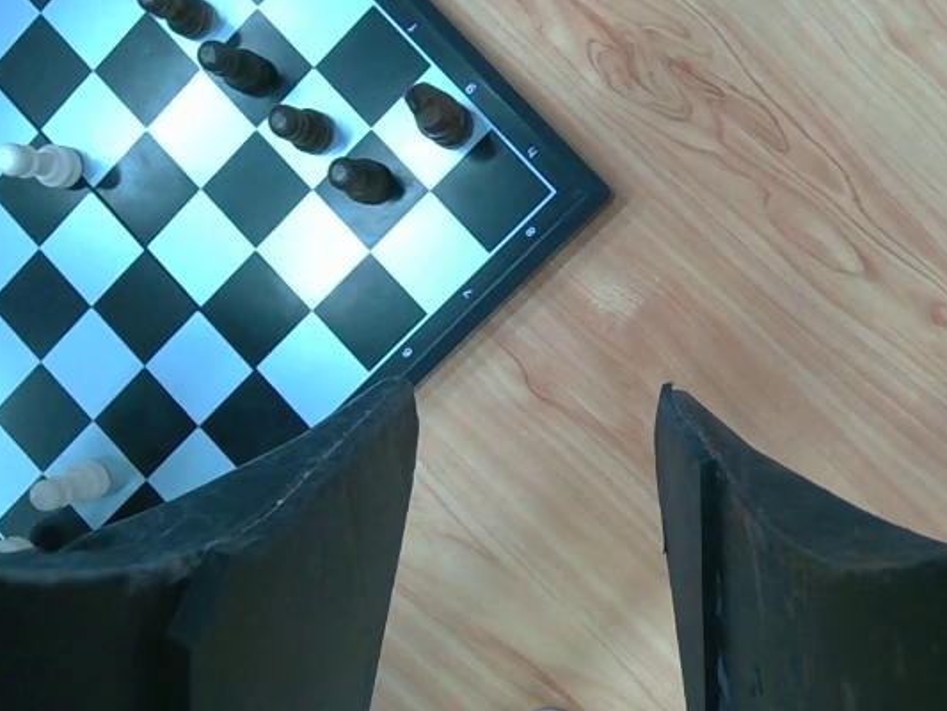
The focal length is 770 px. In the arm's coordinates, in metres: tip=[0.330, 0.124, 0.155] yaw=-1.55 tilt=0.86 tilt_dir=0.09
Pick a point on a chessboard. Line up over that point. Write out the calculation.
Chessboard: pixel (134, 320)
Where the gripper would land: (584, 350)
Offset right in the image: about -0.172 m
Offset up in the image: about 0.013 m
Image right, in the arm's axes = (cos(yaw), sin(yaw)) = (cos(-1.55), sin(-1.55)) = (0.021, -1.000)
Image up, in the arm's axes = (-sin(yaw), cos(yaw)) = (1.000, 0.021)
Move = offset right * image right + offset up * image up = -0.172 * (0.021, -1.000) + 0.013 * (1.000, 0.021) = (0.009, 0.172) m
New position = tip + move = (0.330, 0.124) + (0.009, 0.172) = (0.339, 0.296) m
Distance to move = sqrt(0.009^2 + 0.172^2) = 0.172 m
Already lined up (within 0.02 m)? 0.172 >= 0.02, so no
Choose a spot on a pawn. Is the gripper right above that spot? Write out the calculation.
Pawn: pixel (301, 125)
Where the gripper would land: (584, 350)
Offset right in the image: about -0.094 m
Offset up in the image: about 0.080 m
Image right, in the arm's axes = (cos(yaw), sin(yaw)) = (cos(-1.55), sin(-1.55)) = (0.021, -1.000)
Image up, in the arm's axes = (-sin(yaw), cos(yaw)) = (1.000, 0.021)
Move = offset right * image right + offset up * image up = -0.094 * (0.021, -1.000) + 0.080 * (1.000, 0.021) = (0.078, 0.096) m
New position = tip + move = (0.330, 0.124) + (0.078, 0.096) = (0.408, 0.220) m
Distance to move = sqrt(0.078^2 + 0.096^2) = 0.124 m
Lined up (within 0.02 m)? 0.124 >= 0.02, so no
